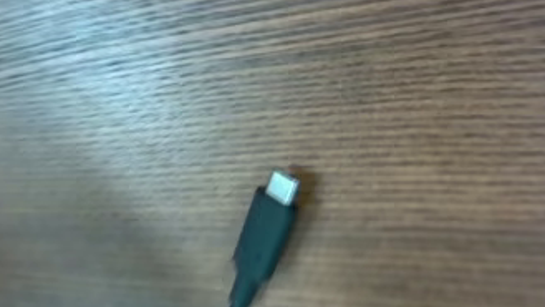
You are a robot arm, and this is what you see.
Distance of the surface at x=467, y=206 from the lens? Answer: Around 137 mm.
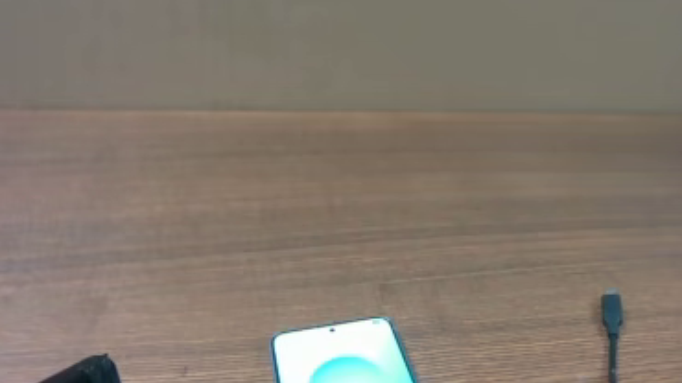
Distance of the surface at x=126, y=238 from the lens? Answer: Around 430 mm.
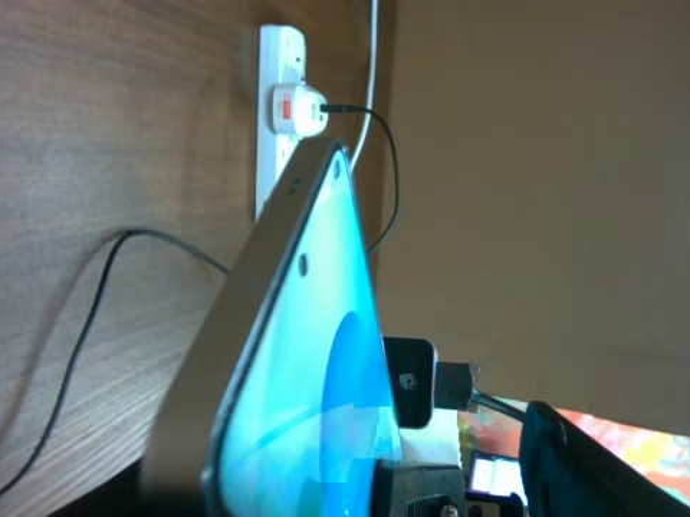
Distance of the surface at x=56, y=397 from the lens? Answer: Around 323 mm.
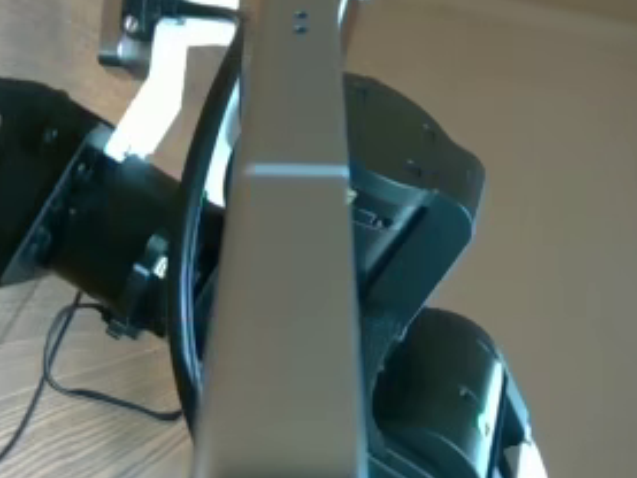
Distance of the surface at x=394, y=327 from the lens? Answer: Around 251 mm.
